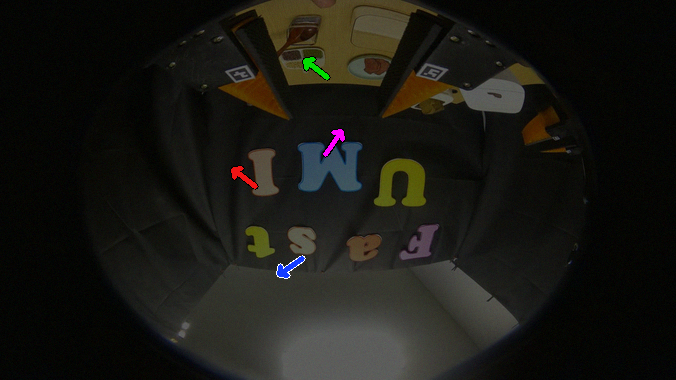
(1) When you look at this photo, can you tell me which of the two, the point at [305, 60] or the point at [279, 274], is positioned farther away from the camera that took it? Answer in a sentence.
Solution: Comparing the point at [305, 60] with the point at [279, 274], the object at greater depth is the point at [279, 274].
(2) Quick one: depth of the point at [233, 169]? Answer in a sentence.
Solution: In this image, the depth of the point at [233, 169] is roughly 0.904 meters.
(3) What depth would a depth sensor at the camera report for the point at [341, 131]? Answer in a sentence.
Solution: In this image, the depth of the point at [341, 131] is roughly 0.882 meters.
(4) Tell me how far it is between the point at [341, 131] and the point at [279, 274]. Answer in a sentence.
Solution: A string stretched from the point at [341, 131] to the point at [279, 274] would measure 2.533 meters.
